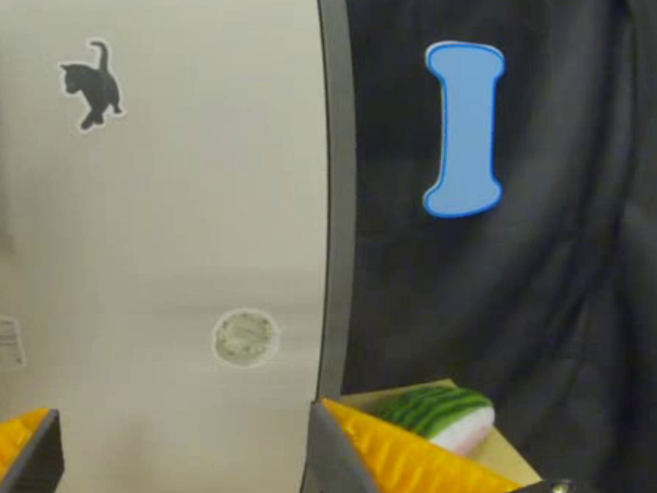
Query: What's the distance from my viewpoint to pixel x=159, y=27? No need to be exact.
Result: 9 in, roughly.
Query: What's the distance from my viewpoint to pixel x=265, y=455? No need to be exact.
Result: 13 in, roughly.
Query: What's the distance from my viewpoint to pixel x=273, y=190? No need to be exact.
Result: 11 in, roughly.
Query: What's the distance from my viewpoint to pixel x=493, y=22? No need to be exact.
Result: 24 in, roughly.
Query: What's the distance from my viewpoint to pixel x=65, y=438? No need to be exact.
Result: 11 in, roughly.
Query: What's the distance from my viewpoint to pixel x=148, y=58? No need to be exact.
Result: 9 in, roughly.
